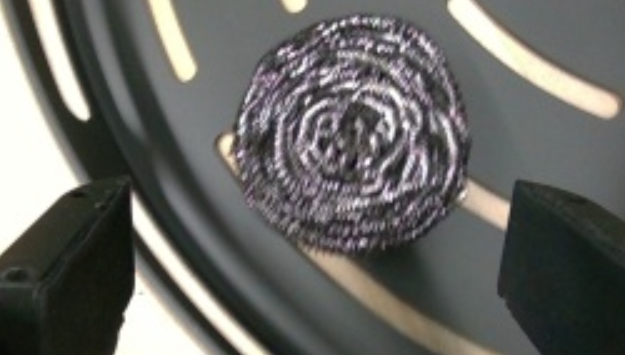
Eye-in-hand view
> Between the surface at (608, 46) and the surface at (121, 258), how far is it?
0.146 m.
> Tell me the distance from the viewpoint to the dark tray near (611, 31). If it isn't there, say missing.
0.162 m.
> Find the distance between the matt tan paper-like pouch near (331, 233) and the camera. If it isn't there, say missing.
missing
